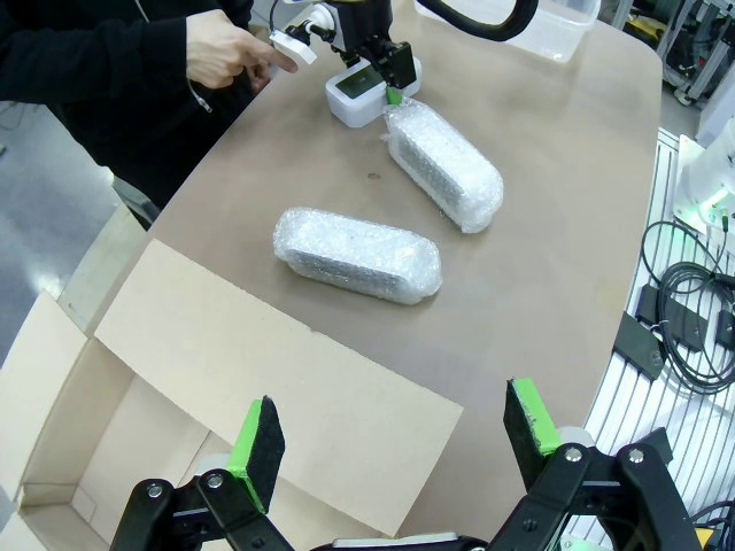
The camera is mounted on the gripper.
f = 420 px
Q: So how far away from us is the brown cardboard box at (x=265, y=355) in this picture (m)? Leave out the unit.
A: 0.341
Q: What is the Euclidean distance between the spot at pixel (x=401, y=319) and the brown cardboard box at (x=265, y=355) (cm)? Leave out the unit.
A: 17.0
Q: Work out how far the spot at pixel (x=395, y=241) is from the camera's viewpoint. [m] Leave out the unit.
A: 0.401
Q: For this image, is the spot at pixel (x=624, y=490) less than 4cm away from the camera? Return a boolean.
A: False
